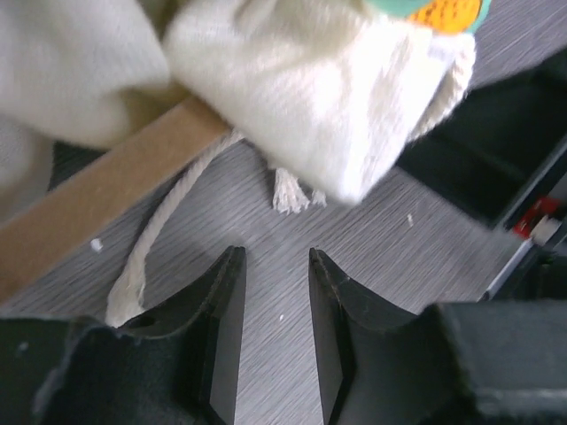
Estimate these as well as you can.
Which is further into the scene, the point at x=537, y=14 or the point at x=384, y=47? That's the point at x=537, y=14.
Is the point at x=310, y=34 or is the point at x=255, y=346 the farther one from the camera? The point at x=255, y=346, it's more distant.
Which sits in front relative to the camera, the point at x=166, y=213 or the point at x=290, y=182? Pretty sure it's the point at x=166, y=213.
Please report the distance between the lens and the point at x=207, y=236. About 166 millimetres from the camera.
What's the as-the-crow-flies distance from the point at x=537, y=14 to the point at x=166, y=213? Around 375 millimetres.
